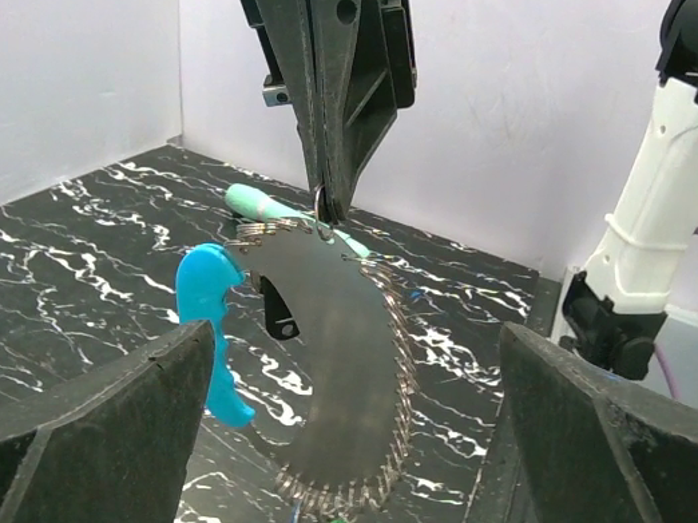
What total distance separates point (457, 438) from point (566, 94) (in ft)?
1.566

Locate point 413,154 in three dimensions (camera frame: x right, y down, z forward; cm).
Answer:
(10.3, -16.8, 82.7)

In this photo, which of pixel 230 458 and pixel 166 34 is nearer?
pixel 230 458

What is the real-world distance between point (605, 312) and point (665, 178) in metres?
0.129

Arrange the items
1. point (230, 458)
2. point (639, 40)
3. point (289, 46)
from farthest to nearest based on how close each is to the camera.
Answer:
1. point (639, 40)
2. point (230, 458)
3. point (289, 46)

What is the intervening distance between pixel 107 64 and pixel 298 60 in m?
0.741

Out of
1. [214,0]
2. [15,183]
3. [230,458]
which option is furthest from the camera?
[214,0]

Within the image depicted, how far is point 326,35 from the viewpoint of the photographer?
204mm

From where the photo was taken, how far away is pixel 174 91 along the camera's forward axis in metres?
0.969

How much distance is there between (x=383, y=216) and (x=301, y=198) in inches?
5.50

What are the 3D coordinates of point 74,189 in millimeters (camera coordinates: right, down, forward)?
(-413, -108, 794)

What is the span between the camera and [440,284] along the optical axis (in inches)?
28.33

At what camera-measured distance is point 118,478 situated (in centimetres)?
9.2

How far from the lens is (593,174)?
0.725 m

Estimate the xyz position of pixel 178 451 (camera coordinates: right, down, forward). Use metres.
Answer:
(-0.040, 0.045, 0.123)

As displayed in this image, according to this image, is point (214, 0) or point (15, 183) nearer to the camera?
point (15, 183)

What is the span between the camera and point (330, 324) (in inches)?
8.76

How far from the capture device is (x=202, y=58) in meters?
0.930

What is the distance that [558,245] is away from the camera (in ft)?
2.598

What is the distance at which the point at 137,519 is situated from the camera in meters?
0.100

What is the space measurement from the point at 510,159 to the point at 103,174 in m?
0.637

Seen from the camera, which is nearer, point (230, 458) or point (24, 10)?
point (230, 458)

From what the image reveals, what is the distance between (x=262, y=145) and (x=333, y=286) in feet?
2.549
